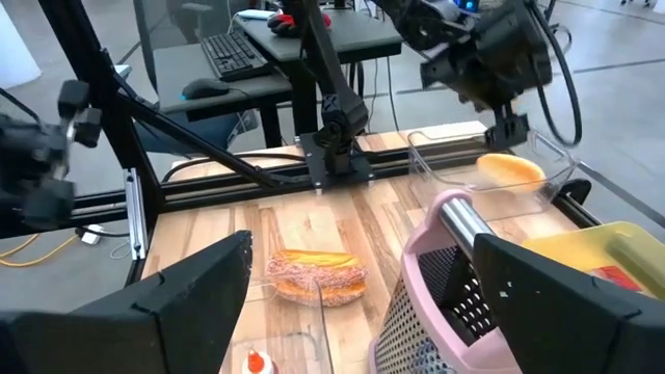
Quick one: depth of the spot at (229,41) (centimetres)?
It's about 122.8 cm away.

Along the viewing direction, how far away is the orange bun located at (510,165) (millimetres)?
The orange bun located at (510,165) sits about 667 mm away.

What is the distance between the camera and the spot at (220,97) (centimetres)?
91.5 cm, roughly.

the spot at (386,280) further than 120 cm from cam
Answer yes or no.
no

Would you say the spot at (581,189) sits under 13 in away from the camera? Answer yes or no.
no

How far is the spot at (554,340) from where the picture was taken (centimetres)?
Depth: 7.3 cm.

